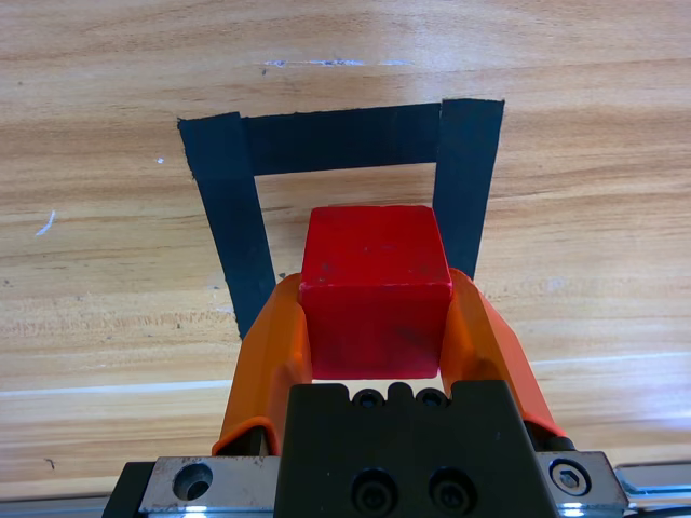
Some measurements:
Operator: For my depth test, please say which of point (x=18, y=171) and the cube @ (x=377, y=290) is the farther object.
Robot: Point (x=18, y=171) is the farther one.
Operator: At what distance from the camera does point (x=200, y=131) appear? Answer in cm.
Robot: About 13.5 centimeters.
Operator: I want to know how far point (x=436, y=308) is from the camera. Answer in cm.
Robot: Somewhere near 11.4 centimeters.
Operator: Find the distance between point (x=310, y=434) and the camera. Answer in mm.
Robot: 66 millimeters from the camera.
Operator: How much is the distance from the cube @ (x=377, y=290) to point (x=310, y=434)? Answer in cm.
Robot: My estimate is 5.0 centimeters.
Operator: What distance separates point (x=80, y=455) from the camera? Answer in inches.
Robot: I'd say 10.0 inches.
